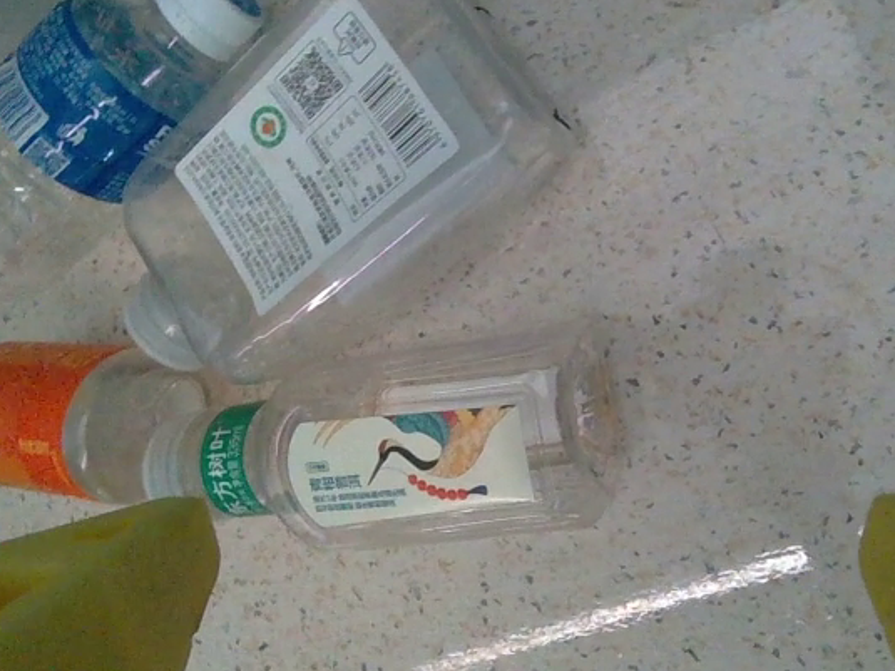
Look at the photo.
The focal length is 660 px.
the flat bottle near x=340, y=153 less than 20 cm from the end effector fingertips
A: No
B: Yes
B
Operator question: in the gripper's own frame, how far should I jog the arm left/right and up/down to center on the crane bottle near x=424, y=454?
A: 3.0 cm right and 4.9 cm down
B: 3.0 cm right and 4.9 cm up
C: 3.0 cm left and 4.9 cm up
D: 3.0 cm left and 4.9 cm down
D
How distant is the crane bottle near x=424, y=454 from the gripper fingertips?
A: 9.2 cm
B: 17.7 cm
A
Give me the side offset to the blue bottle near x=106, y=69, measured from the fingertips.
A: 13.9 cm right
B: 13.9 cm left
B
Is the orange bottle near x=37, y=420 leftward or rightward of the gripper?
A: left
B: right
A
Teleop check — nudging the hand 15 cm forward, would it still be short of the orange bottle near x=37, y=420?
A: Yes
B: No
B
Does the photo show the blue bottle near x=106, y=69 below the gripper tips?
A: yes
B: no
B
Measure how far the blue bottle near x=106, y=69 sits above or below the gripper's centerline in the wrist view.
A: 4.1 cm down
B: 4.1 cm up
B
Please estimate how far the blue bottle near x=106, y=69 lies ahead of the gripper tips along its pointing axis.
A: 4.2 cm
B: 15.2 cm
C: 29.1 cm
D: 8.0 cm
B
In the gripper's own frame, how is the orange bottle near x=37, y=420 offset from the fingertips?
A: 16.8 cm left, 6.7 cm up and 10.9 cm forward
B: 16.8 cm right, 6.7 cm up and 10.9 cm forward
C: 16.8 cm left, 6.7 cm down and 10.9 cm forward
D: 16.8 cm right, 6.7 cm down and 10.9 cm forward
C
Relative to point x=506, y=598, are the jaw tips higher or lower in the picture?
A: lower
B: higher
B
